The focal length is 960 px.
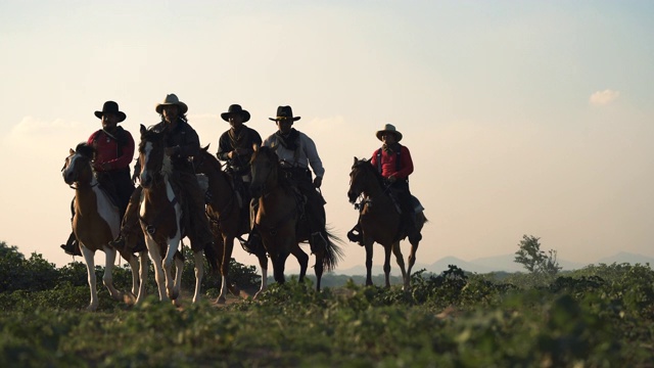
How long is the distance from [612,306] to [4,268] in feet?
50.2

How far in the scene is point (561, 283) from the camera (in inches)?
650

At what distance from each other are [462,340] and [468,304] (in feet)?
27.4

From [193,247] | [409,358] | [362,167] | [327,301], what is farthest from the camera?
[362,167]

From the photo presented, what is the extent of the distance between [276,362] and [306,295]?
11.9 ft

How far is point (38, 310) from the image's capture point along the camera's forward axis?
33.3ft

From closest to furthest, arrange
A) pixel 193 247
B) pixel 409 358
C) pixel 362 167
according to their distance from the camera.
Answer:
pixel 409 358 → pixel 193 247 → pixel 362 167

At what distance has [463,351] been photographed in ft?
22.1

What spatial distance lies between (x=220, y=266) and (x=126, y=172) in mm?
2458

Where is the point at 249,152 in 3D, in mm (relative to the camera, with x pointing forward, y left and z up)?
(17281, 1393, 563)

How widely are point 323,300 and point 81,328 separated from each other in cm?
358

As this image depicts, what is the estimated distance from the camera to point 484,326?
7.07 metres

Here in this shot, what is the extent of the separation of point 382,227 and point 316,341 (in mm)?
10397

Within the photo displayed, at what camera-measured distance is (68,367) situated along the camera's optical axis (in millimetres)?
7621

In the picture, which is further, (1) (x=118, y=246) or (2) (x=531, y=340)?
(1) (x=118, y=246)

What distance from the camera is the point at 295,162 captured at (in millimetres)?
17453

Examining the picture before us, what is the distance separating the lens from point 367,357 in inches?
339

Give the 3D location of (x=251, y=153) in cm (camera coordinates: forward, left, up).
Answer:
(1730, 136, 54)

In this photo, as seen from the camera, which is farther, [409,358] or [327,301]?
[327,301]

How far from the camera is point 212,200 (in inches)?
650

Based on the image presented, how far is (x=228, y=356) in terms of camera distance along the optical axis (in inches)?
344

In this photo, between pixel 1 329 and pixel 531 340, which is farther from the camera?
pixel 1 329

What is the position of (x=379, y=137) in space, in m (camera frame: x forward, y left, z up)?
(20.36, -1.12, 0.99)
